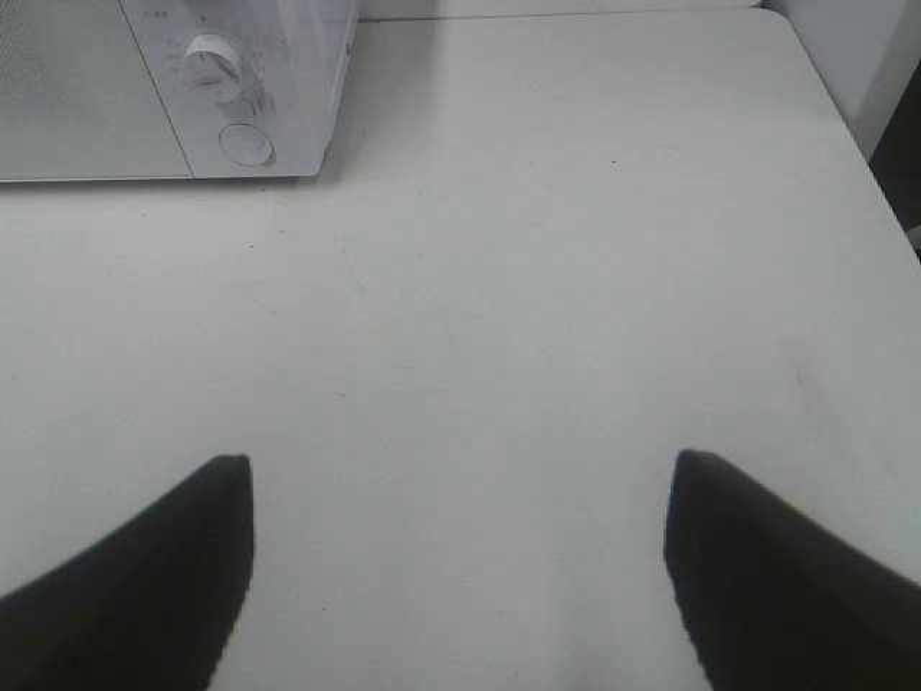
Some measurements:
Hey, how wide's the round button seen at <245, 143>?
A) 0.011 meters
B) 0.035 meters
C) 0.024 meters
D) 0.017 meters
B
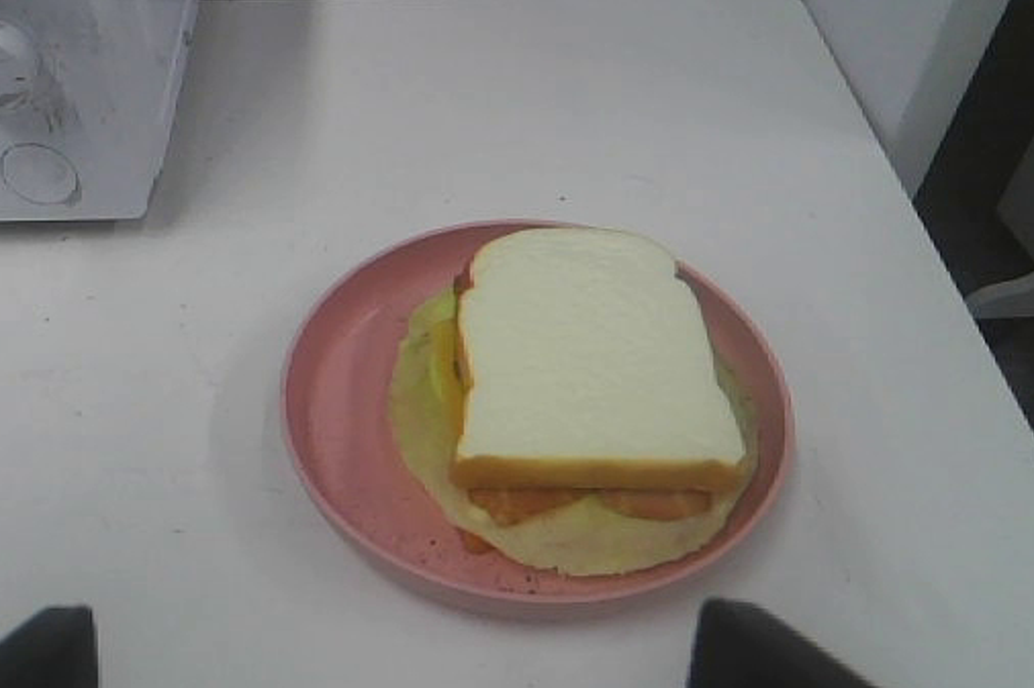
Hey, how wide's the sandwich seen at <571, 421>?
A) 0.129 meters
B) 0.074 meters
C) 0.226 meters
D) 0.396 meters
A
